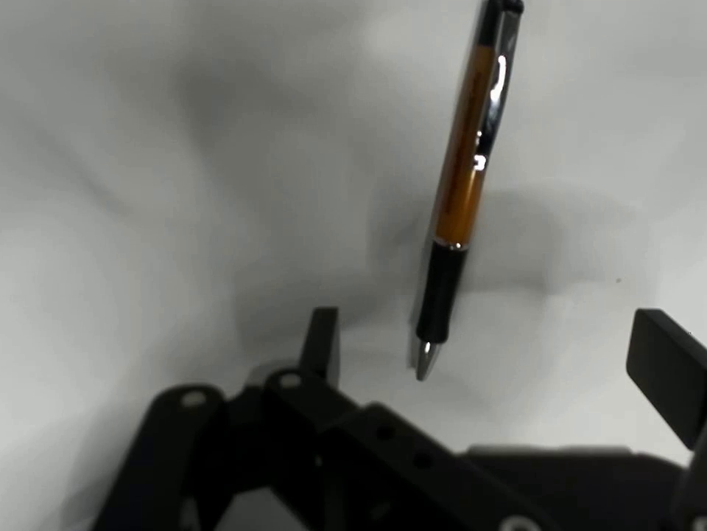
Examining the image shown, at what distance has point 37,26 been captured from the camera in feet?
0.506

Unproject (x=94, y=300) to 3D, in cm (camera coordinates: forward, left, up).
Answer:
(18.6, 8.6, -1.2)

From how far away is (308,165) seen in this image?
17.5cm

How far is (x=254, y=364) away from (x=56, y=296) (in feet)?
0.226

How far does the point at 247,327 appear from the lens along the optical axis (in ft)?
0.638

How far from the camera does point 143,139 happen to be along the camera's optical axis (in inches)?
6.61

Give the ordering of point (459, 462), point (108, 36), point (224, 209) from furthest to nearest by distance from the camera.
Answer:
point (224, 209) > point (108, 36) > point (459, 462)

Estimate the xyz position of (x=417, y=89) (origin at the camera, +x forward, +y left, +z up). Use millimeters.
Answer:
(168, -20, 55)

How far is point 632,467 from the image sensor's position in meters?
0.090

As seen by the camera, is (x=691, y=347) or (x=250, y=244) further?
(x=250, y=244)

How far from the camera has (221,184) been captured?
0.574ft

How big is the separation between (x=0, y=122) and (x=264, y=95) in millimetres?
76

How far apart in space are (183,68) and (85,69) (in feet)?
0.089

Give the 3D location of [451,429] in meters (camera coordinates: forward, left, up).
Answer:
(0.219, -0.040, -0.067)

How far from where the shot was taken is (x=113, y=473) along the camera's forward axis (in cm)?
21.2

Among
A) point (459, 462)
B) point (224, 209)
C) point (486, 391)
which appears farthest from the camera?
point (486, 391)

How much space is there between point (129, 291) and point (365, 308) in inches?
3.17

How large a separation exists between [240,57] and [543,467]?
0.446ft

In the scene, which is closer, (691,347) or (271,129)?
(691,347)

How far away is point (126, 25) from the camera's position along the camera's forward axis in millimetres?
156

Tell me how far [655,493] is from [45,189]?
6.98 inches

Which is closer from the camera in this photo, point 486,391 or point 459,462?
point 459,462

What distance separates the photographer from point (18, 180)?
0.169 m
